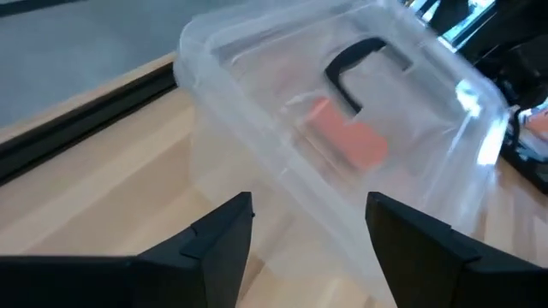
From the camera's viewpoint, is pixel (x=533, y=168) closer in than pixel (x=87, y=72)? Return a boolean. -> true
How far back from the lens is pixel (x=42, y=241) in millimetres? Use a full sentence. -> Seen from the camera, pixel (x=42, y=241) lies at a depth of 199 millimetres.
Measure the straight-line distance from pixel (x=247, y=230) to pixel (x=42, y=241). In millimetres, please. Use a full sentence. -> Between pixel (x=247, y=230) and pixel (x=42, y=241), the distance is 194 millimetres.
Which is the more distant of pixel (x=190, y=253) and pixel (x=111, y=127)? Use a full sentence. -> As for pixel (x=190, y=253) and pixel (x=111, y=127), the farther away is pixel (x=111, y=127).
